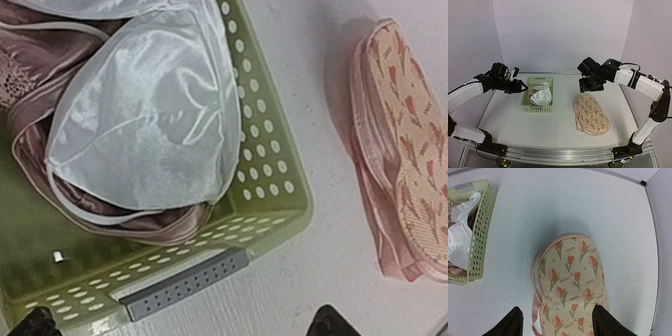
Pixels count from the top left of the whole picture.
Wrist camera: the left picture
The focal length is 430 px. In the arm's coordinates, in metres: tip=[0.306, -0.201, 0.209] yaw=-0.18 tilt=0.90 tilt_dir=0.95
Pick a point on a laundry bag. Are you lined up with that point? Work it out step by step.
Laundry bag: at (423, 158)
Spot straight below the gripper: (44, 280)
Offset right in the image ≈ 0.399 m
Offset up in the image ≈ 0.117 m
Image right, in the arm's axes = (cos(yaw), sin(yaw)) = (cos(-0.18), sin(-0.18)) = (0.984, -0.179)
Image up, in the arm's axes = (-sin(yaw), cos(yaw)) = (0.179, 0.984)
Move = offset right * image right + offset up * image up = 0.399 * (0.984, -0.179) + 0.117 * (0.179, 0.984) = (0.414, 0.044) m
Target = tip + move = (0.306, -0.201) + (0.414, 0.044) = (0.720, -0.157) m
Distance to move = sqrt(0.414^2 + 0.044^2) = 0.416 m
Lined up (within 0.02 m)? 0.416 >= 0.02, so no
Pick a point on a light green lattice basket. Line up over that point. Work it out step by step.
Light green lattice basket: at (277, 143)
Spot straight below the gripper: (44, 280)
Offset right in the image ≈ 0.135 m
Offset up in the image ≈ 0.094 m
Image right, in the arm's axes = (cos(yaw), sin(yaw)) = (cos(-0.18), sin(-0.18)) = (0.984, -0.179)
Image up, in the arm's axes = (-sin(yaw), cos(yaw)) = (0.179, 0.984)
Move = offset right * image right + offset up * image up = 0.135 * (0.984, -0.179) + 0.094 * (0.179, 0.984) = (0.150, 0.068) m
Target = tip + move = (0.306, -0.201) + (0.150, 0.068) = (0.456, -0.133) m
Distance to move = sqrt(0.150^2 + 0.068^2) = 0.165 m
Lined up before the move (within 0.02 m)? 0.165 >= 0.02, so no
